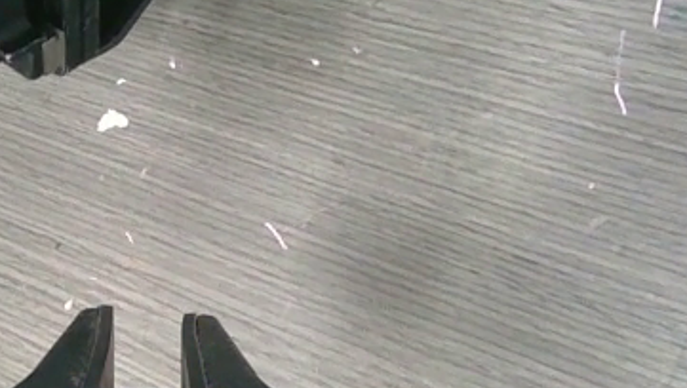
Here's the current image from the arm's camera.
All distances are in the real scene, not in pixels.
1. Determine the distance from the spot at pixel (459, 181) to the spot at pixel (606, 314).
It comes to 1.9 inches.
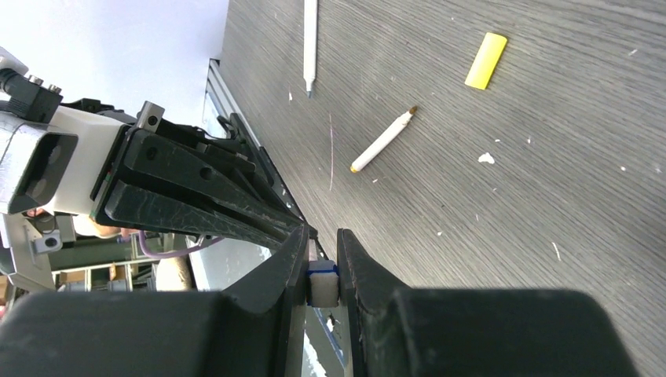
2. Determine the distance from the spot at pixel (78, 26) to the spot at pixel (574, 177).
It comes to 29.6 inches.
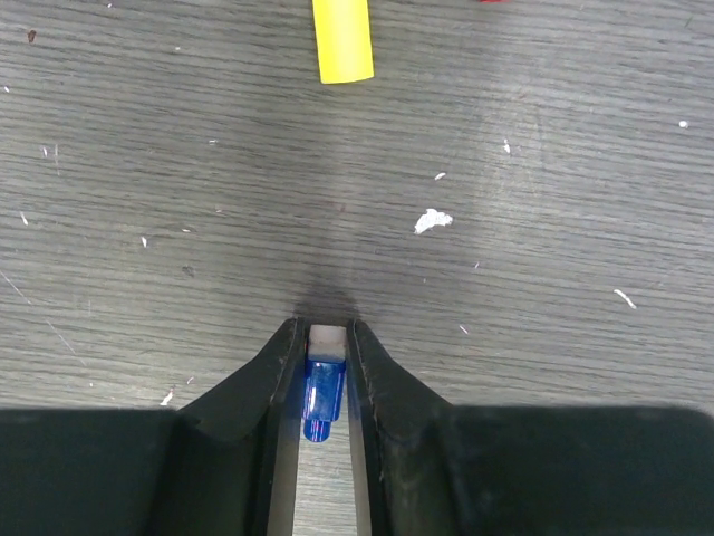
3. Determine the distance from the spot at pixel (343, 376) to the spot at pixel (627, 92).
It comes to 4.2 inches.
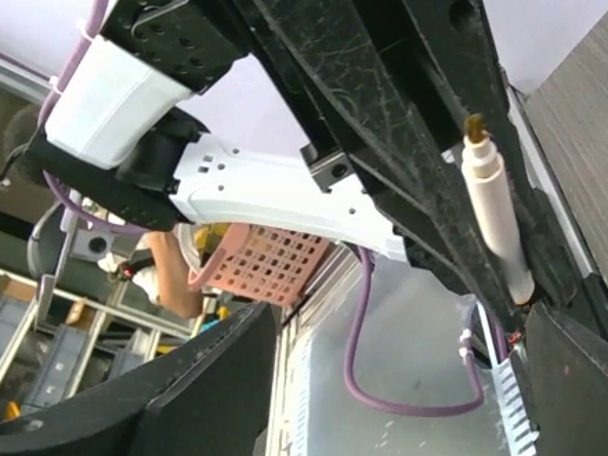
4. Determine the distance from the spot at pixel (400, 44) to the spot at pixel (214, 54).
It comes to 6.4 inches.
